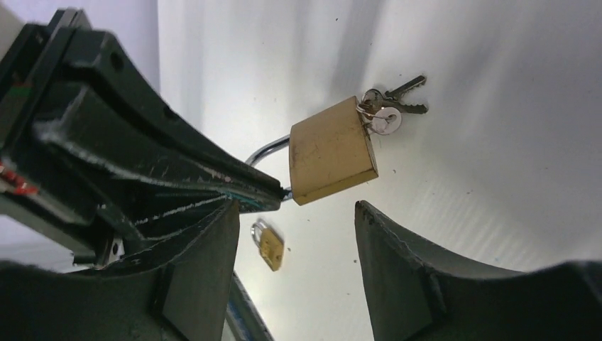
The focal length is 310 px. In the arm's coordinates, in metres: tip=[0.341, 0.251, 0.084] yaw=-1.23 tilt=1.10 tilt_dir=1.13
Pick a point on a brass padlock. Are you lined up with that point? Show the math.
Brass padlock: pixel (331, 153)
Where the gripper would land, going straight down: (396, 183)
Error right in the image ~ -0.016 m
Error up in the image ~ 0.021 m
Image right, in the arm's axes = (cos(yaw), sin(yaw)) = (cos(-1.23), sin(-1.23)) = (0.334, -0.942)
Image up, in the arm's axes = (-sin(yaw), cos(yaw)) = (0.942, 0.334)
Move = error right * image right + error up * image up = -0.016 * (0.334, -0.942) + 0.021 * (0.942, 0.334) = (0.014, 0.022) m
Goal = tip + move = (0.341, 0.251) + (0.014, 0.022) = (0.355, 0.273) m
Length of the move = sqrt(0.014**2 + 0.022**2) = 0.026 m
Lined up (within 0.02 m)? 0.026 >= 0.02, so no
